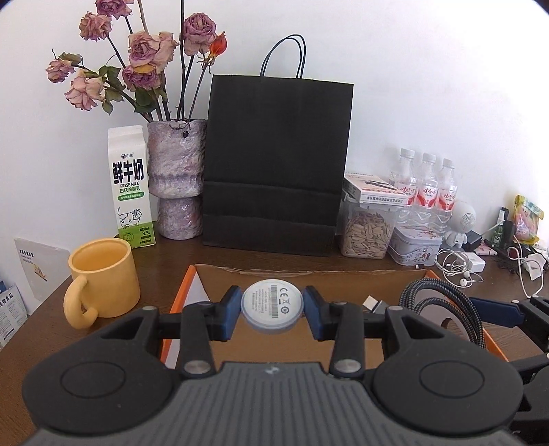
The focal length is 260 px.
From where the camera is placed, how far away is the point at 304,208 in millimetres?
462

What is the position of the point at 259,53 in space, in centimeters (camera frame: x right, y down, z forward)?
(-2.8, -37.1, 45.0)

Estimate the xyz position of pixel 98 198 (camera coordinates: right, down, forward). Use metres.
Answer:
(-0.484, -0.086, 0.590)

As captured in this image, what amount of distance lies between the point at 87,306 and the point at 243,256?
0.290 m

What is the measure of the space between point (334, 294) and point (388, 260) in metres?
0.229

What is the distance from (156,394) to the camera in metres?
0.045

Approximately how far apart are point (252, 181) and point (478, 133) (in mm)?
595

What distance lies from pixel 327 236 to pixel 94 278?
1.289 feet

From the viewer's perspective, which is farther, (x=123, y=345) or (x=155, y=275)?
(x=155, y=275)

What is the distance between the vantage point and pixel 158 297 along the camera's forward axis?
334 mm

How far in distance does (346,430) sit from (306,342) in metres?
0.267

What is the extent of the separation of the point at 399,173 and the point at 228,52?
1.501 ft

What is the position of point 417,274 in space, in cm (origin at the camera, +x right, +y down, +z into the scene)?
(20.4, 6.5, 31.9)

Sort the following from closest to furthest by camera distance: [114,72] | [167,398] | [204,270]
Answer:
[167,398] → [204,270] → [114,72]

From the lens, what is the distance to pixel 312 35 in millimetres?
429

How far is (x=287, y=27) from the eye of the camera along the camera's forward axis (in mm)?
424

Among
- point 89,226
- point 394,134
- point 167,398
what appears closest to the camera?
point 167,398

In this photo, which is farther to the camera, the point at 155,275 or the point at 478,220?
the point at 478,220

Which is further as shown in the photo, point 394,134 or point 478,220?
point 478,220

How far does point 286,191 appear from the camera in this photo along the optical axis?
0.455 metres

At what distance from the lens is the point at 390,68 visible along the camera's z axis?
0.443m

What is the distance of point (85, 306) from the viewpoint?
25.1 cm

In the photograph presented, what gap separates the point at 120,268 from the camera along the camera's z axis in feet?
0.901
